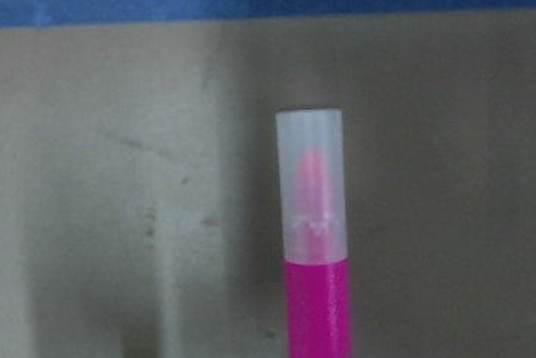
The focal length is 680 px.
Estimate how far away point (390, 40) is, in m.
0.156
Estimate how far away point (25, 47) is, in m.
0.158
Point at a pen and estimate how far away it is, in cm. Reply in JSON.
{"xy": [310, 132], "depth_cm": 15.6}
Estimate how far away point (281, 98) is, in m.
0.158
